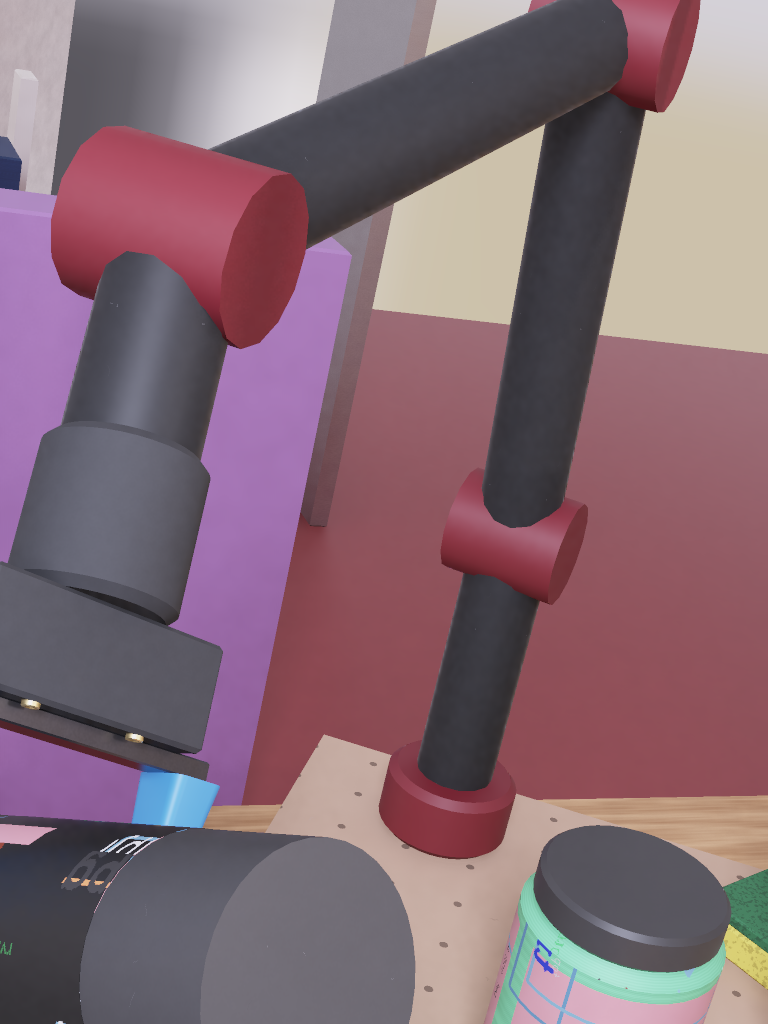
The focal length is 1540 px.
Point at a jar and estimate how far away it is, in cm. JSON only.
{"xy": [613, 934], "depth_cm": 54.2}
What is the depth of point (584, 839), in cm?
59.1
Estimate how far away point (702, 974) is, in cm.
55.6
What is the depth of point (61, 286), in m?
1.796
